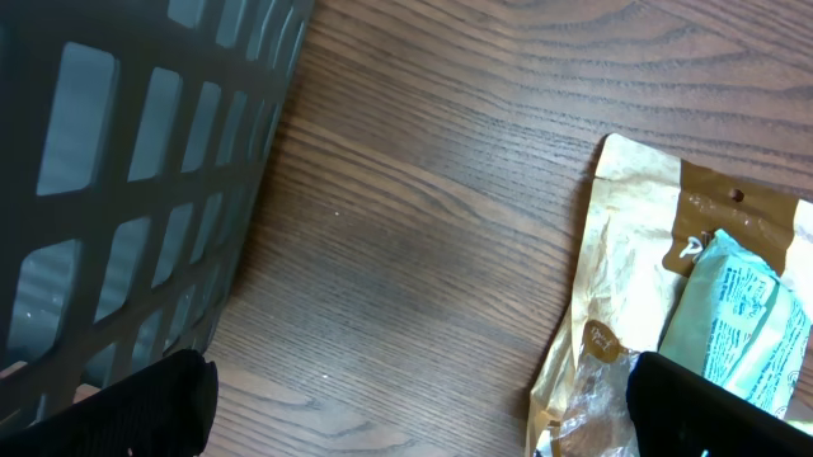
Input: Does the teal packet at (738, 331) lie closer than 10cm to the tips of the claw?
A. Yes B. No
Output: B
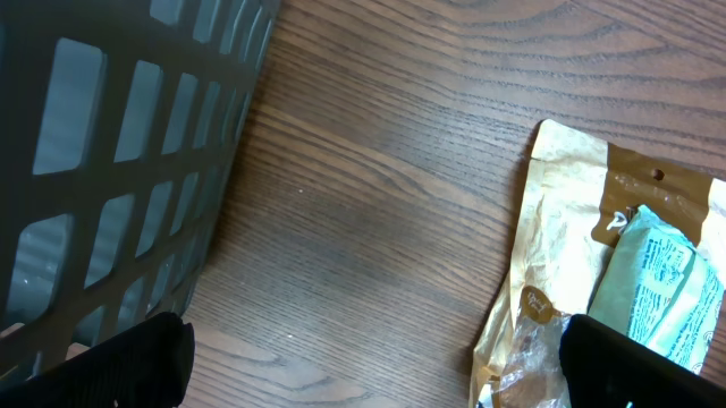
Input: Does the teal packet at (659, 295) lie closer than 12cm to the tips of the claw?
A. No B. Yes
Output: A
